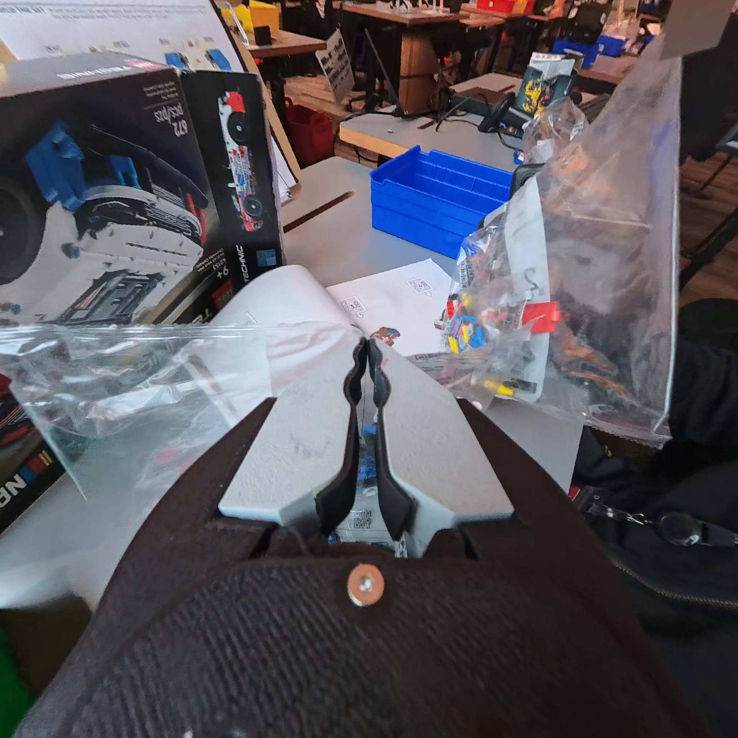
Prompt: More than 20cm between the camera and the open instruction booklet @ (x=379, y=303)? True or false?
Response: true

Prompt: More than 10cm between the camera and the set box @ (x=120, y=191)? True or false?
Response: true

Prompt: More than 150cm between the camera and point (x=687, y=187)? True or false?
Response: true

Prompt: More than 5.1cm between the camera and point (x=262, y=403)? True or false?
Response: true

Prompt: More than 40cm between the camera and point (x=183, y=348)? True or false?
Response: false

Prompt: More than 20cm between the camera and point (x=113, y=555)? True or false?
Response: true

